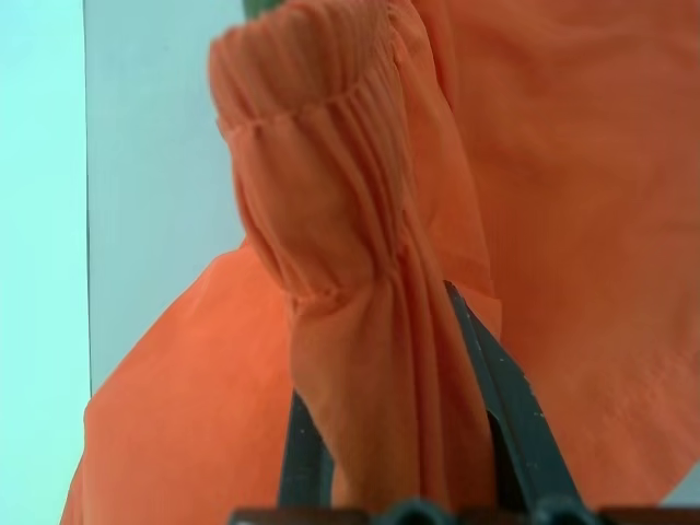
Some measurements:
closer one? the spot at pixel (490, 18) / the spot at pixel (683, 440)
The spot at pixel (683, 440)

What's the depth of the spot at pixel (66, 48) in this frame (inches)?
13.9 in

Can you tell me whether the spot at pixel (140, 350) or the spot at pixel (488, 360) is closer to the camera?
The spot at pixel (488, 360)

